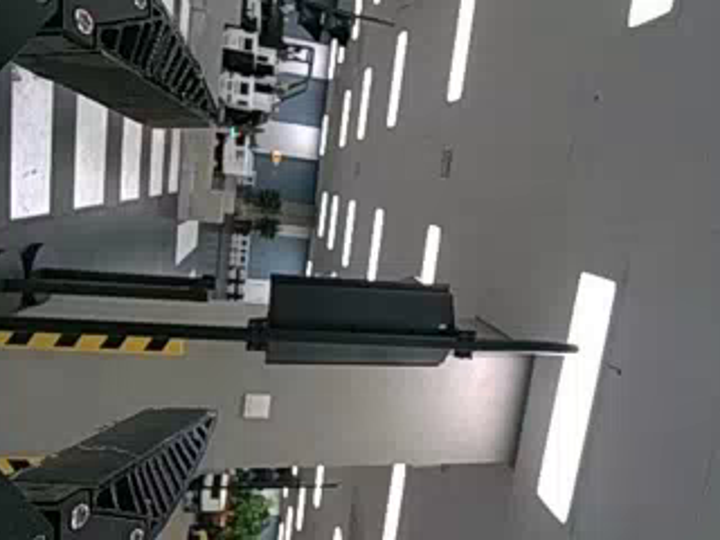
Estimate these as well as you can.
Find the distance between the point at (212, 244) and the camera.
33.2 ft
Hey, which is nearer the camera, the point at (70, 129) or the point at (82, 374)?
The point at (82, 374)
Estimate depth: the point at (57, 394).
7.5 ft
